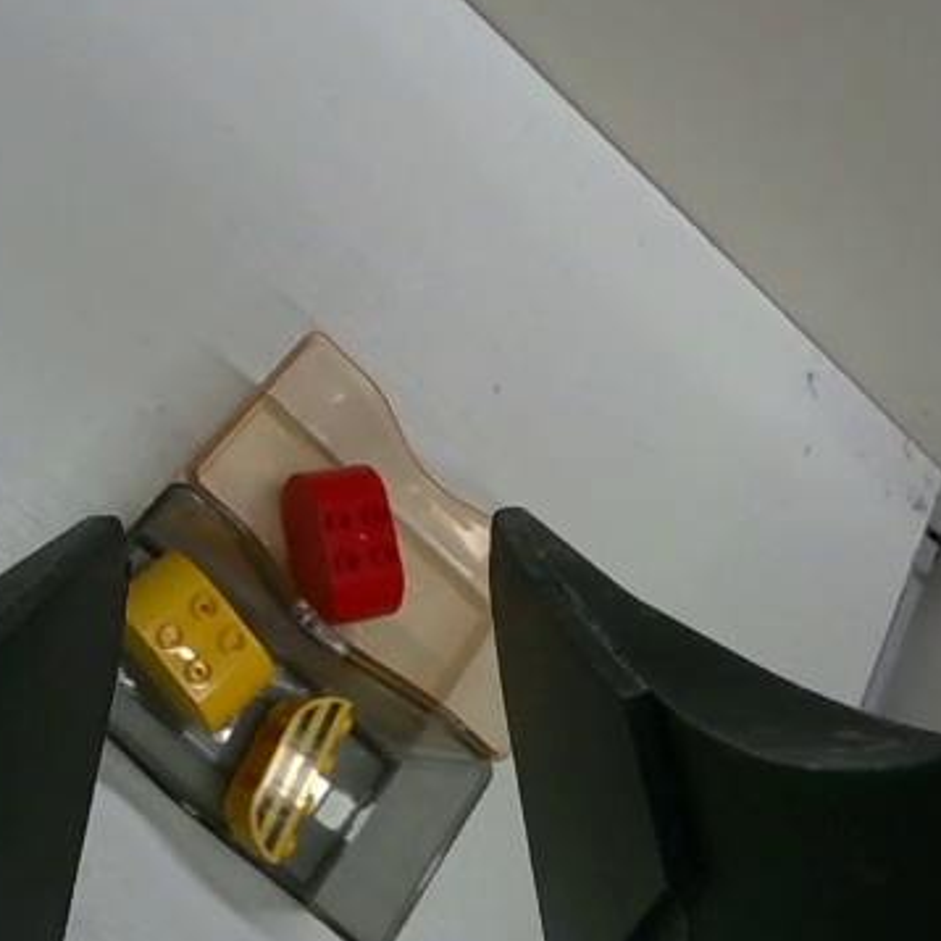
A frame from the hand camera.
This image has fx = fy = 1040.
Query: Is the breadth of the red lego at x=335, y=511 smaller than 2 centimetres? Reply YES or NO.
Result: NO
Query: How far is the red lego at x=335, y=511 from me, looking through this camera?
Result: 40.4 centimetres
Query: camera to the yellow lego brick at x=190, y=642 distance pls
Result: 36.9 centimetres
